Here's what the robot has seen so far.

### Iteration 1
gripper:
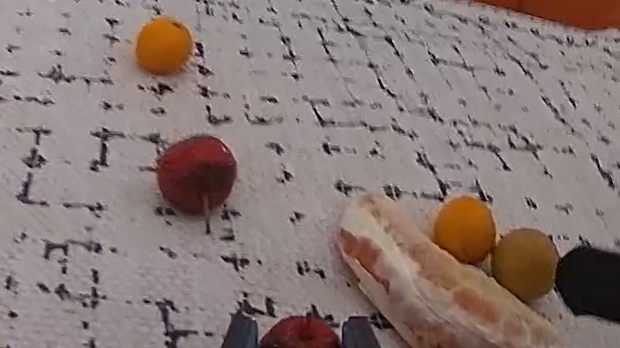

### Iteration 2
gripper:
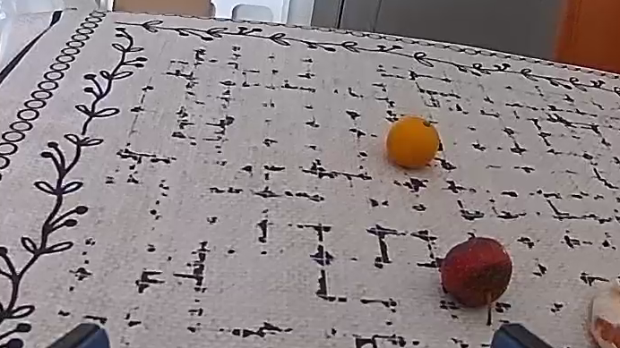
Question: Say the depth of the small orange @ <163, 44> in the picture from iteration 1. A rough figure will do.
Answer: Around 0.28 m.

